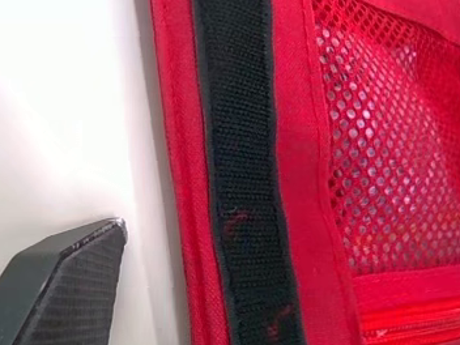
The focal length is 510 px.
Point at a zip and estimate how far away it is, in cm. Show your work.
Position in the image: (442, 320)
Edges: (426, 303), (433, 344)
Span in pixels = √((433 - 426)² + (344 - 303)²) = 42 px
True span ≈ 1.2 cm
Depth = focal length × true span / span in pixels = 510 × 1.2 / 42 = 14.6 cm
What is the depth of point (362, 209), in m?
0.141
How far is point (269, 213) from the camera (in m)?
0.119
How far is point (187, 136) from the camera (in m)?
0.112
